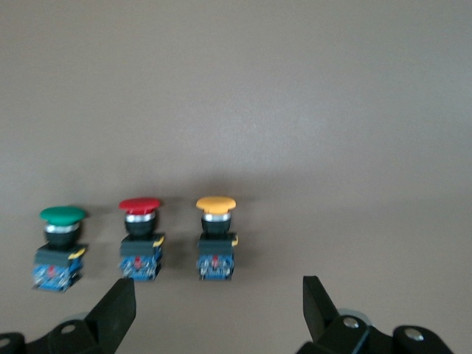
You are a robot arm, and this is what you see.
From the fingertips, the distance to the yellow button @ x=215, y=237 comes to 4.8 inches.
